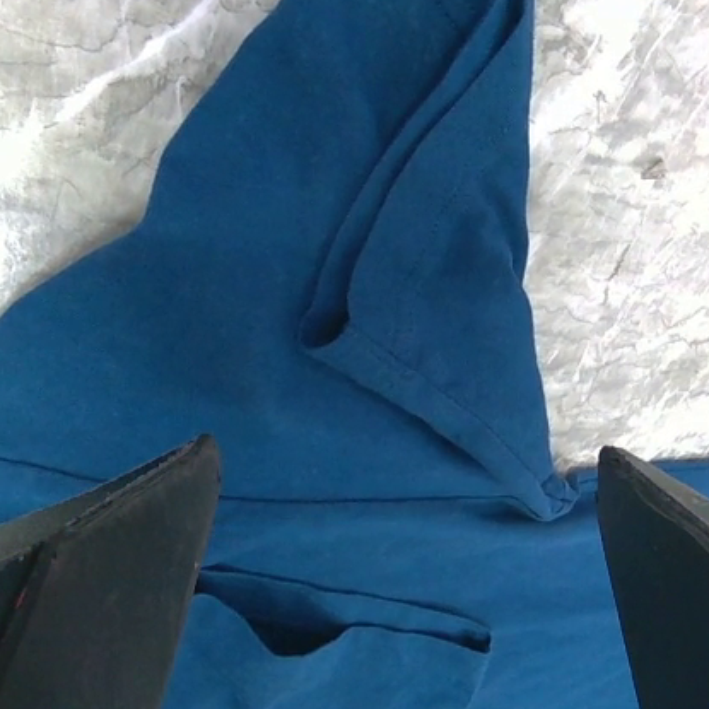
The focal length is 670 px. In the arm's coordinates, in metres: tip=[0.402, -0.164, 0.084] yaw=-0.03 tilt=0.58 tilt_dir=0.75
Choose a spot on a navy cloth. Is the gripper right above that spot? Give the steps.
Navy cloth: at (315, 304)
Where the gripper would land: (335, 363)
Gap right in the image ≈ -0.002 m
Gap up in the image ≈ 0.015 m
Image right, in the arm's axes = (cos(yaw), sin(yaw)) = (cos(-0.03), sin(-0.03)) = (1.000, -0.030)
Image up, in the arm's axes = (-sin(yaw), cos(yaw)) = (0.030, 1.000)
Move = gap right × image right + gap up × image up = -0.002 × (1.000, -0.030) + 0.015 × (0.030, 1.000) = (-0.002, 0.015) m
Goal = tip + move = (0.402, -0.164) + (-0.002, 0.015) = (0.400, -0.149) m
Distance to move = √((-0.002)² + 0.015²) = 0.015 m
Lined up (within 0.02 m)? 0.015 < 0.02, so yes
